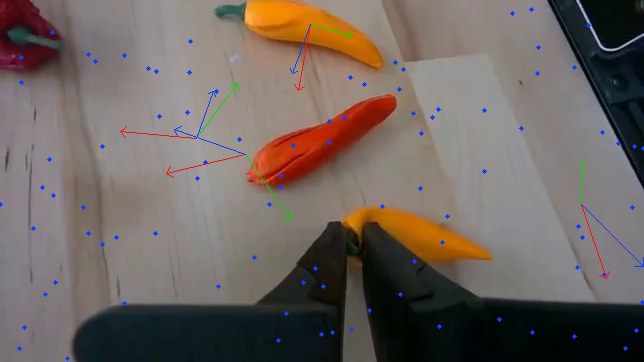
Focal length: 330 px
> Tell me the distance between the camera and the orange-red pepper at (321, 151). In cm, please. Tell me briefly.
11.2 cm.
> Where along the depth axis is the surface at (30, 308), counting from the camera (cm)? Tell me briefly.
9.3 cm.
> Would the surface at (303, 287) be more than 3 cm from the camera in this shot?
Yes.
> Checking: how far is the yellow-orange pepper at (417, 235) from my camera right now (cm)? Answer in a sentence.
Its depth is about 11.2 cm.
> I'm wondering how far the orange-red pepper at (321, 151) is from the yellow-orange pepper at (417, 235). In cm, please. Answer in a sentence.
I get 4.4 cm.
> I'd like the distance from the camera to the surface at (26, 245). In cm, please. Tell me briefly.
Approximately 9.7 cm.
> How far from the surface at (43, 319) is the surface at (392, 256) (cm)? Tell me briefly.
Roughly 10.1 cm in a straight line.
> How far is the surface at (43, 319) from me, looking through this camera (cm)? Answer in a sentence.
It's roughly 9.3 cm from the lens.
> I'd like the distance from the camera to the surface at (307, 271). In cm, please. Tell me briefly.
About 7.0 cm.
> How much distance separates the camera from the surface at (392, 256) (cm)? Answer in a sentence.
I'd estimate 7.9 cm.
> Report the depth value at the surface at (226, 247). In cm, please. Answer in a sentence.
It's roughly 10.7 cm from the lens.
